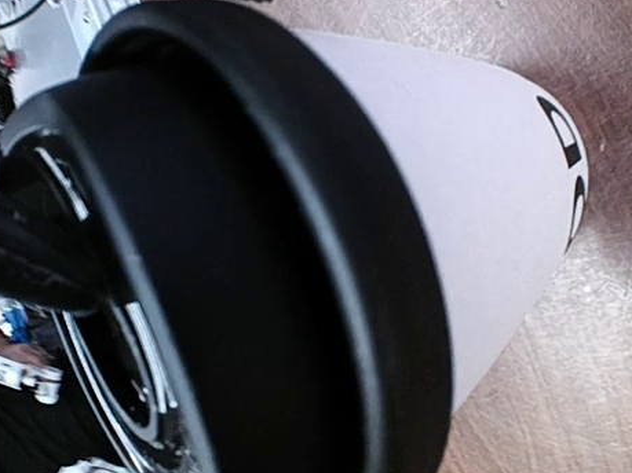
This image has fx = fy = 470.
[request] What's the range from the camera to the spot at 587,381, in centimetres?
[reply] ~13.0 cm
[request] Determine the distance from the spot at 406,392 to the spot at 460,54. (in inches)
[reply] ~4.8 in
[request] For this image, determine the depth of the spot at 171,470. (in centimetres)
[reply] ~6.3 cm
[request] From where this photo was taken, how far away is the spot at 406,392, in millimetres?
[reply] ~40 mm
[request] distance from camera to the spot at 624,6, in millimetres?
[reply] ~92 mm
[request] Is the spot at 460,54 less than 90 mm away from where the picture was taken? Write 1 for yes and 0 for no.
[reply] 0
